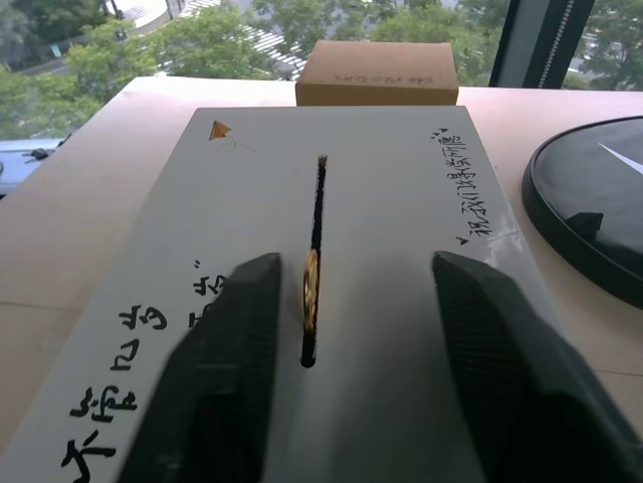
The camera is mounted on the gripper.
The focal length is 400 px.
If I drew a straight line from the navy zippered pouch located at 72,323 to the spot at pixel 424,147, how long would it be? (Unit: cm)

I don't see a navy zippered pouch.

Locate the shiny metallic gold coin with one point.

309,292

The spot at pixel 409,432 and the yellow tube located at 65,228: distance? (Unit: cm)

This image doesn't seem to have a yellow tube in it.

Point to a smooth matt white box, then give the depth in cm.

402,303, 10.4 cm

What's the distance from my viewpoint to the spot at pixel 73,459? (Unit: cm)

It's roughly 8.1 cm from the lens.

